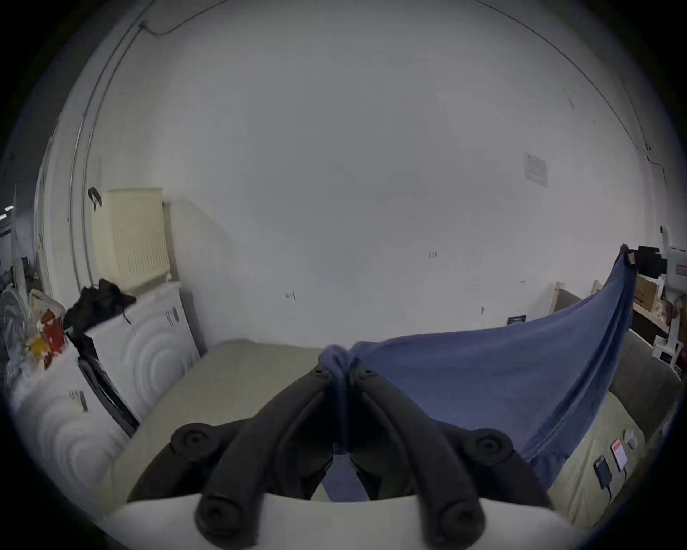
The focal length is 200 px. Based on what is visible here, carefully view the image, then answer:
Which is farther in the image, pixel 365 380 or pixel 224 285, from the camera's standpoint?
pixel 224 285

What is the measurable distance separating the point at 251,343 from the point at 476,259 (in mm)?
1190

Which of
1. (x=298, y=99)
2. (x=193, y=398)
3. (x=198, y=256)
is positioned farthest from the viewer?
(x=198, y=256)

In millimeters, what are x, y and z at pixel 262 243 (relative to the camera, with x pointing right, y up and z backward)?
(-361, 142, -845)

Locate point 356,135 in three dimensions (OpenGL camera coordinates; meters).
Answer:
(0.049, 0.568, -0.695)

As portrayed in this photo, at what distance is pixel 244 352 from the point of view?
87.0 cm

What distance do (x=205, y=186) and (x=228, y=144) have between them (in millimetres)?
228

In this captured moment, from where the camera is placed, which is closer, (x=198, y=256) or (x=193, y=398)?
(x=193, y=398)

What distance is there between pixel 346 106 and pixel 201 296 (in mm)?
1184

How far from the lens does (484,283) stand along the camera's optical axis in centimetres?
85.4

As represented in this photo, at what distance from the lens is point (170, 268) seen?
865mm

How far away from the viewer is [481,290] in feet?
2.841

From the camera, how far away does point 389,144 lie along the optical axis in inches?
27.57

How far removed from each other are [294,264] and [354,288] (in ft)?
0.930

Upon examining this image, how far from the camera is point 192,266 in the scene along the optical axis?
2.935 ft

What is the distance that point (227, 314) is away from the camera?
962mm

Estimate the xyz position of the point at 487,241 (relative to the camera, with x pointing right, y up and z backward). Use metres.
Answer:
(0.679, 0.164, -0.795)

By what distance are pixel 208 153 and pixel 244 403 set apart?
3.629 feet

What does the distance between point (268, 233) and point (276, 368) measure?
589 mm

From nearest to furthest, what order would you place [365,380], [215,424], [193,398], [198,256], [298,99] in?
[365,380], [215,424], [193,398], [298,99], [198,256]

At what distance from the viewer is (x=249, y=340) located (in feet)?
3.228

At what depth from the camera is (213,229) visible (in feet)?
2.733

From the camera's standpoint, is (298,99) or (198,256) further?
(198,256)
